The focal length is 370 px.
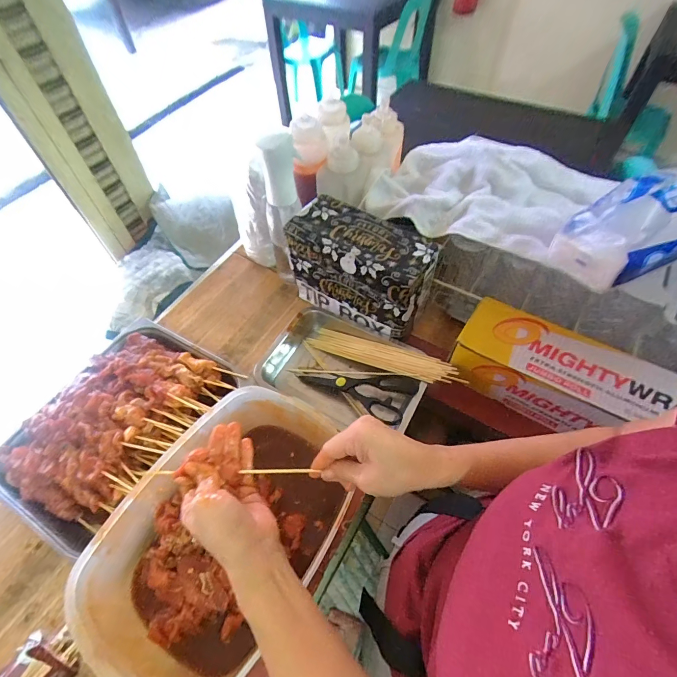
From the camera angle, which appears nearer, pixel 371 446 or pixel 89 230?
pixel 371 446

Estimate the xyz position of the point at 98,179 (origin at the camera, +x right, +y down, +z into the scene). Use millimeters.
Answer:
(-730, -482, 1130)

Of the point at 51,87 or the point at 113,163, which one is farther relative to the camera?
the point at 113,163

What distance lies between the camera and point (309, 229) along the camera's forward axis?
592 mm

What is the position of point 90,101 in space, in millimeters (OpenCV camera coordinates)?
(-687, -653, 1035)

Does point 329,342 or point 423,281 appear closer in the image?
point 423,281

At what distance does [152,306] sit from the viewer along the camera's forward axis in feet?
3.674

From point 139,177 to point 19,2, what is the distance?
465 millimetres

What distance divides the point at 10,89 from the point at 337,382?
1.032m

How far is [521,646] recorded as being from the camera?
199 millimetres

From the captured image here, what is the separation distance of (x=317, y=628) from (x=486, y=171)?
2.326 feet

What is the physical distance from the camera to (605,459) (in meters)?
0.255

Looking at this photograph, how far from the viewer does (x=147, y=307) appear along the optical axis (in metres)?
1.116

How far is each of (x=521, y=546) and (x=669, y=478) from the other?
3.75 inches

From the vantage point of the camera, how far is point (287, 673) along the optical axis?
27.6 centimetres

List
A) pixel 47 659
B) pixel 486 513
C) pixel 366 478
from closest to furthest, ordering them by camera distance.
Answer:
pixel 486 513, pixel 366 478, pixel 47 659

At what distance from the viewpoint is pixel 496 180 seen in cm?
66.1

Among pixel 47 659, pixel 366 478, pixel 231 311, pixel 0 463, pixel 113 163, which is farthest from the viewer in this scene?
pixel 113 163

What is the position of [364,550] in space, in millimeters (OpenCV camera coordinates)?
(84, 685, 1166)

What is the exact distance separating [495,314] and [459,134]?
1.926 meters

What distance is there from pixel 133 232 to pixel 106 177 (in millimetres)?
188

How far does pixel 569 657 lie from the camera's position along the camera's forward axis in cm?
18.1

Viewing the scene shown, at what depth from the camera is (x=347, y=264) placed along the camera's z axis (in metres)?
0.575
